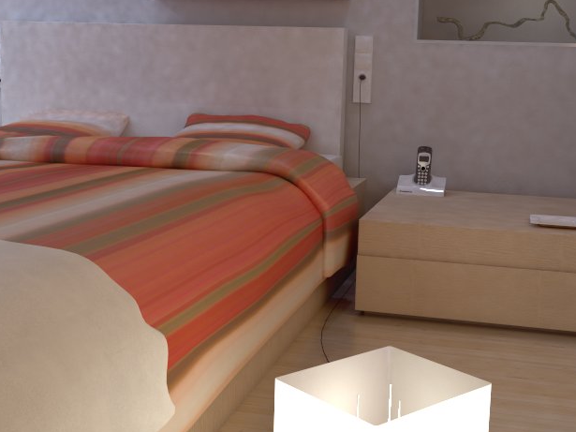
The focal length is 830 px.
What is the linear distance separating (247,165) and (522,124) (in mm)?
1399

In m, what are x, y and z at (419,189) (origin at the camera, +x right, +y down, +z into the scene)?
(0.53, -0.11, 3.33)

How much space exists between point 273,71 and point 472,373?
1.78 meters

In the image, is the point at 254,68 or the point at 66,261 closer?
the point at 66,261

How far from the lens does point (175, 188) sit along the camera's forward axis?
2.17 m

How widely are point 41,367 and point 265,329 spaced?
923mm

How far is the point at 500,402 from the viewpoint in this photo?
6.84 feet

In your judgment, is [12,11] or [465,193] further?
[12,11]

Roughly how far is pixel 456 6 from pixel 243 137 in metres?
1.21

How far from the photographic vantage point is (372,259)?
8.98 ft

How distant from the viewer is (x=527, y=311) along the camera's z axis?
2627 mm

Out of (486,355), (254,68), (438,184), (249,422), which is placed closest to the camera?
(249,422)

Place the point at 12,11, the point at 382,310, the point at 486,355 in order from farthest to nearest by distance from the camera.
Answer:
the point at 12,11 → the point at 382,310 → the point at 486,355

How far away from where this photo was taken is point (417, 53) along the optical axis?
3.52 m

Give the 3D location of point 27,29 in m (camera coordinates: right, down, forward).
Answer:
(-1.21, -0.87, 3.88)

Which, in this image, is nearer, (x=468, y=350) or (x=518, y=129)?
(x=468, y=350)

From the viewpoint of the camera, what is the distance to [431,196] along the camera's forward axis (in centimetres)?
330

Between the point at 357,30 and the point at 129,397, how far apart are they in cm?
259

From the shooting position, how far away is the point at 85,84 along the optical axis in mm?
3843

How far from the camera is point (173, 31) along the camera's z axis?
3688 millimetres

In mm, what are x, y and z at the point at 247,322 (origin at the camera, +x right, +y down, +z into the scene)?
(-87, 233, 1827)

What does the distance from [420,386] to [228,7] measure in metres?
2.64

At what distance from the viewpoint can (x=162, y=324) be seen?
1440 millimetres
